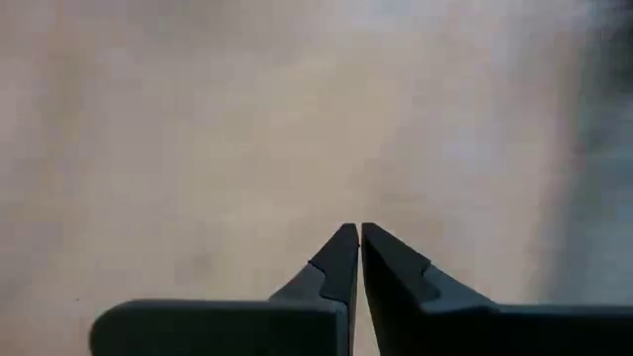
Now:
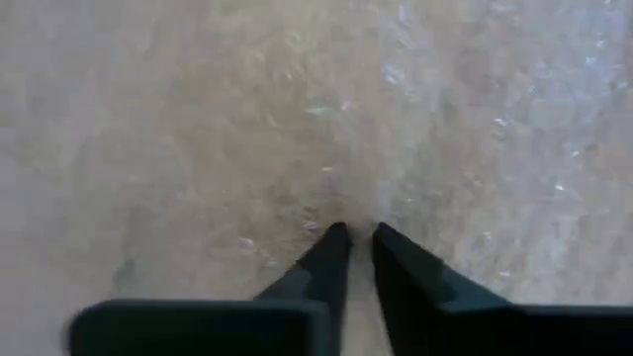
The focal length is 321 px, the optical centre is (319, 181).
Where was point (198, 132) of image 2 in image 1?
[244, 183]
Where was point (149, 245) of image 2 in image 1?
[215, 241]
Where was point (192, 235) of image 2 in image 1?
[237, 237]
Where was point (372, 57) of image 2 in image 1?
[334, 145]
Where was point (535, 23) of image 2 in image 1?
[426, 124]
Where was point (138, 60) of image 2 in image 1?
[220, 149]
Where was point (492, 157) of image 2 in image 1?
[404, 197]
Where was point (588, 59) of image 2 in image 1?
[460, 142]
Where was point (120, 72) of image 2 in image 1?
[210, 154]
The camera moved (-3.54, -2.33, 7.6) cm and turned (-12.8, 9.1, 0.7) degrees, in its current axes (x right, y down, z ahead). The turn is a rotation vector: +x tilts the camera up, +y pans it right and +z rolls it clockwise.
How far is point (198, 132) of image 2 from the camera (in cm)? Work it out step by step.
Match in image 1: (244, 183)
Lens distortion: small
With the camera's turn undone = (244, 183) rotated by (12.8, -9.1, -0.7) degrees = (184, 110)
Parallax in y = 110 − 132 = -22 px
Pixels from centre = 110 − 181 = -71 px
Depth = (focal length × move down − pixels from centre × move ahead) / parallax = (321 × (-2.33) − (-71) × 7.6) / (-22) = (-747.93 − (-539.6)) / (-22) = -208.33 / (-22) = 9.5 cm
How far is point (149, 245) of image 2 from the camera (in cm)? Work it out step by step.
Match in image 1: (215, 241)
Lens distortion: small
With the camera's turn undone = (215, 241) rotated by (12.8, -9.1, -0.7) degrees = (158, 172)
Parallax in y = 172 − 245 = -73 px
Pixels from centre = 172 − 181 = -9 px
Depth = (focal length × move down − pixels from centre × move ahead) / parallax = (321 × (-2.33) − (-9) × 7.6) / (-73) = (-747.93 − (-68.4)) / (-73) = -679.53 / (-73) = 9.3 cm
